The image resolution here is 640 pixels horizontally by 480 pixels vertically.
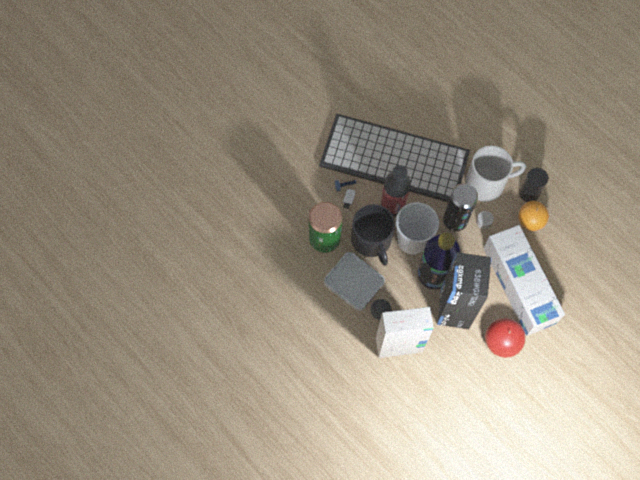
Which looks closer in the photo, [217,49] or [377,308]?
[377,308]

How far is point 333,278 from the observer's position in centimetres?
190.2

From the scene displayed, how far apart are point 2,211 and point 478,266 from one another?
0.996 metres

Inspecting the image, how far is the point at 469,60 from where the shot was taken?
209.4 cm

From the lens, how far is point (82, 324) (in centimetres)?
186.6

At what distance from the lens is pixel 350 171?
197.7 cm

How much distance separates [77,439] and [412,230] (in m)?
0.787

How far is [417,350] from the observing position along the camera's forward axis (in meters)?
1.829

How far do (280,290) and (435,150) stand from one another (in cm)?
45.3

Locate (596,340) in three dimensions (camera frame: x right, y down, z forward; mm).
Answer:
(554, 201, 1863)

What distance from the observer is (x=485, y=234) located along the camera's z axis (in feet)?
6.375

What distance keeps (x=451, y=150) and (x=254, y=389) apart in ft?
2.157

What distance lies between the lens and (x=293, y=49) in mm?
2101

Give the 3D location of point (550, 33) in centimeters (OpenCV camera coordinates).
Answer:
(52.6, -47.1, 212.2)

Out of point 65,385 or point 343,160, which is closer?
point 65,385

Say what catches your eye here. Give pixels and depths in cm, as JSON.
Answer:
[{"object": "mug", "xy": [491, 169], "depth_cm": 199.3}, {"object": "ball", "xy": [380, 308], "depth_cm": 183.9}]

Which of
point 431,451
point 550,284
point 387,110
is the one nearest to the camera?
point 431,451

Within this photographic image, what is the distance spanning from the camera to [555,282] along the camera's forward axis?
1906mm
